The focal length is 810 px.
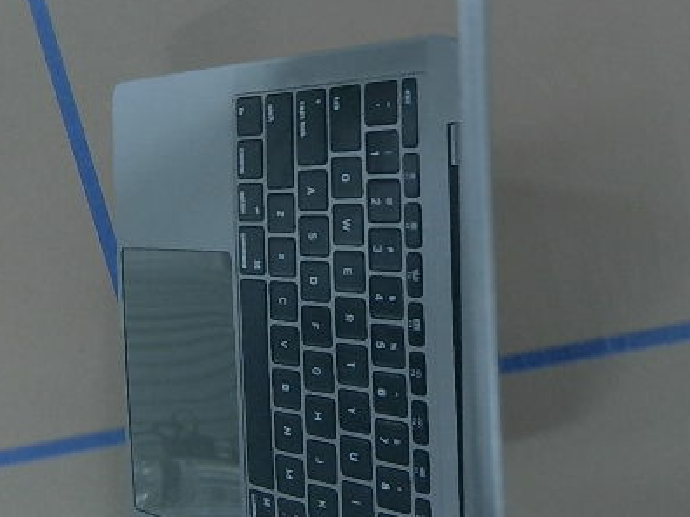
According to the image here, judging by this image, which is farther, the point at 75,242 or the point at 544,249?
the point at 75,242

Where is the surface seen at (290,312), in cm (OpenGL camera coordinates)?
(-2.0, -2.0, -31.0)

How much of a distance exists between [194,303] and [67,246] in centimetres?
17.5

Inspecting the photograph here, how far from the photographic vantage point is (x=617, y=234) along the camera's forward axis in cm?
40.9

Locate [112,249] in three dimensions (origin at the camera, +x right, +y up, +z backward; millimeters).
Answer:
(-133, 6, -482)

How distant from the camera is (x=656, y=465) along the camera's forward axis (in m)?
0.429

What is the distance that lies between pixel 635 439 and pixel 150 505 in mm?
246

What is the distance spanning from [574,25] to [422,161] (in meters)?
0.179

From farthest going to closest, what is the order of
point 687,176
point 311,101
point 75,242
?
point 75,242
point 687,176
point 311,101

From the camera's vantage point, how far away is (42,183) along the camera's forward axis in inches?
19.07

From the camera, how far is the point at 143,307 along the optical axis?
37.0 centimetres

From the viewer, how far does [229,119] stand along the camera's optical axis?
325 millimetres

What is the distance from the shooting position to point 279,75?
0.996ft

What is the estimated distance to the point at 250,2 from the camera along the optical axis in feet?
1.416

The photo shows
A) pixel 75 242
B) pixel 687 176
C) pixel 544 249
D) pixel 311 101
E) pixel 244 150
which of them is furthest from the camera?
pixel 75 242

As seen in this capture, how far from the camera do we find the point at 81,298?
0.494 m

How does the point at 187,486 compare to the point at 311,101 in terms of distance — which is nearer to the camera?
the point at 311,101

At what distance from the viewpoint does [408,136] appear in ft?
0.874

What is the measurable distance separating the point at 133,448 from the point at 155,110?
151 mm

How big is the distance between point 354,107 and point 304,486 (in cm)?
14.2

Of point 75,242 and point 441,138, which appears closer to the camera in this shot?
point 441,138

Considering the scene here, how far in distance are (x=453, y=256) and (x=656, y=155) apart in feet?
0.631

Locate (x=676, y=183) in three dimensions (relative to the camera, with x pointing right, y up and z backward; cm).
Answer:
(16.8, 3.8, -39.6)
